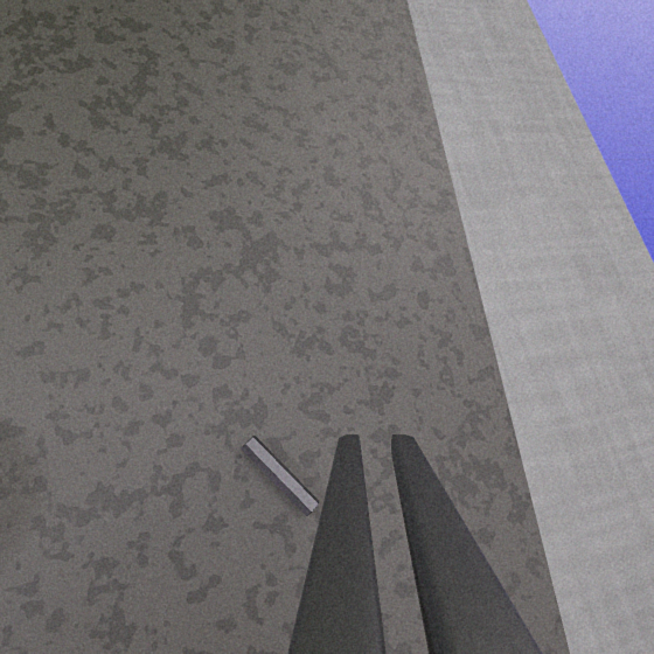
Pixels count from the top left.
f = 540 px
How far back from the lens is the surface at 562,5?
201.4 centimeters
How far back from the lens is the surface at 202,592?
16.1 centimeters
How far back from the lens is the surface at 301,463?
18.4 centimeters
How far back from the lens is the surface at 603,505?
21.0 centimeters
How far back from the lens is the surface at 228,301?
20.0 centimeters
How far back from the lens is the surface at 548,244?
25.7 centimeters
